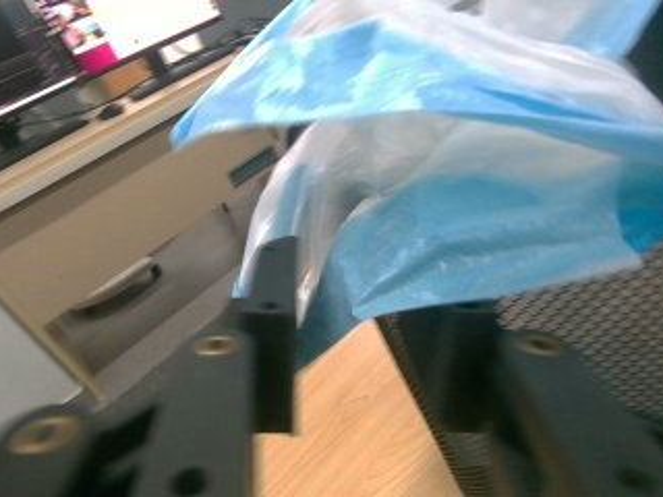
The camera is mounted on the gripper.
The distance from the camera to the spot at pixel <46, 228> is 124.8 centimeters.
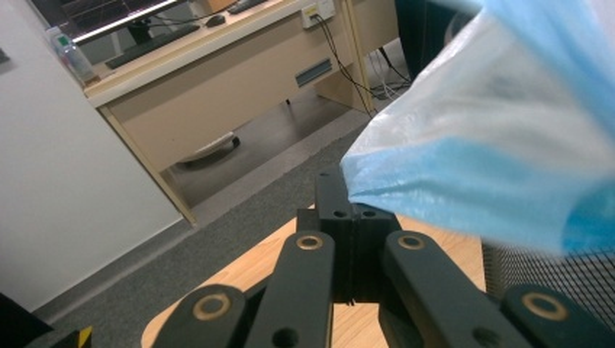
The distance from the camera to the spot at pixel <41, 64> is 100.6 centimeters.
